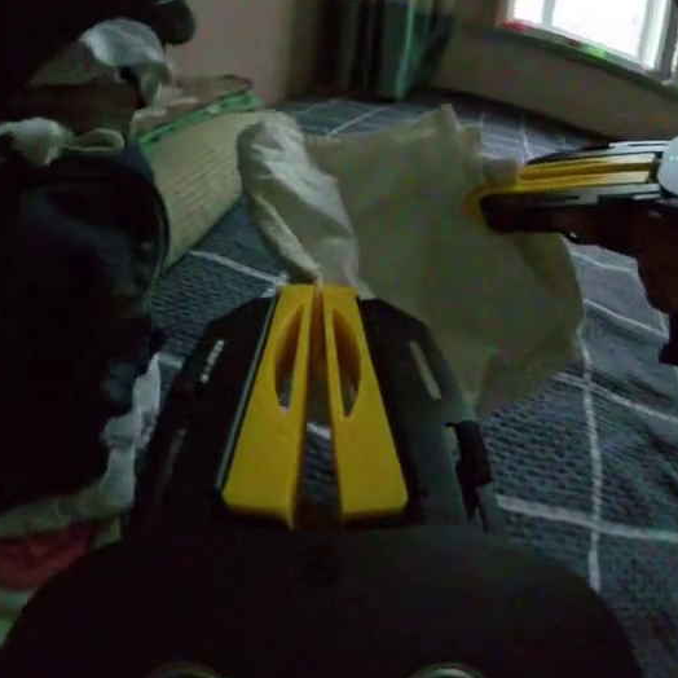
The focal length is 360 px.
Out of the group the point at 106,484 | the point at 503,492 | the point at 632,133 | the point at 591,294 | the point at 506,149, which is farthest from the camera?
the point at 632,133

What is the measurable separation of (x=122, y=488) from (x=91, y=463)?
0.05m

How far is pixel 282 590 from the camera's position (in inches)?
1.90

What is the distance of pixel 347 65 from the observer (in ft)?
4.29

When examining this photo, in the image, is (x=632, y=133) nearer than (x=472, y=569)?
No

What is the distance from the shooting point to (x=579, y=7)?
115.0 cm

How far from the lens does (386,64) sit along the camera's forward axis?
126.3 centimetres

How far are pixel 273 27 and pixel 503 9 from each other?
3.728ft

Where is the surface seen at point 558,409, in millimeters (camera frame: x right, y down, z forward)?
(244, 84, 368)

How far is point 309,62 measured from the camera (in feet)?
4.13

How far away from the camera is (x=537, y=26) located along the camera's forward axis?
1.26 metres

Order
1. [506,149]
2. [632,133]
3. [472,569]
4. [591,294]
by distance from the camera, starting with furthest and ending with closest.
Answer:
[632,133] → [506,149] → [591,294] → [472,569]

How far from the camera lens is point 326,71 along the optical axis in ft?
4.48

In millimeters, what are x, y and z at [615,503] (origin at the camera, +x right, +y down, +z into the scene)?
(278, 176, 292)

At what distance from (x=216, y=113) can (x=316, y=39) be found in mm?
1103

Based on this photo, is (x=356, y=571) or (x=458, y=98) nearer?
(x=356, y=571)

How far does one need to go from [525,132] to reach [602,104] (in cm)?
56.8

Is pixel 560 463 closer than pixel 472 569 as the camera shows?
No

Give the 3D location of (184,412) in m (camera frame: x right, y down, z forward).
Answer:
(-0.035, 0.017, 0.078)

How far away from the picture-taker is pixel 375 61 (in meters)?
1.28

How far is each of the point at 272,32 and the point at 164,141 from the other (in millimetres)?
930

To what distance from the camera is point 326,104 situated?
1.22 meters

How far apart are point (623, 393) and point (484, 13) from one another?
181.1 centimetres
